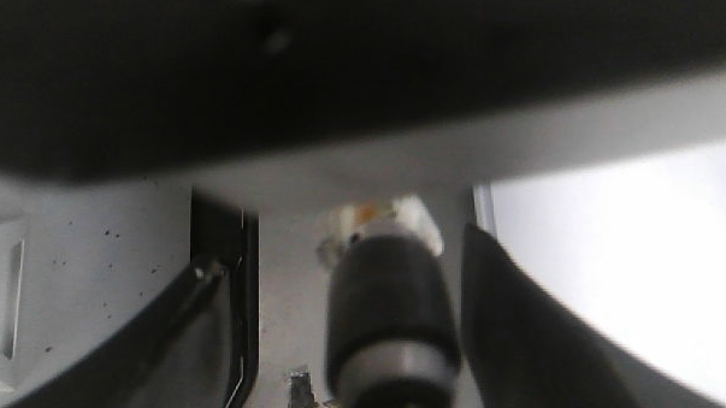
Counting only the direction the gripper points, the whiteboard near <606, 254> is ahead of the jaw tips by 24 cm.
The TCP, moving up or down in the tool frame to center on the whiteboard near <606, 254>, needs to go 14 cm down.
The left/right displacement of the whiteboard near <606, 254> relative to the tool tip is 17 cm to the right.
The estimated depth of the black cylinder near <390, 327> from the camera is 9 cm.
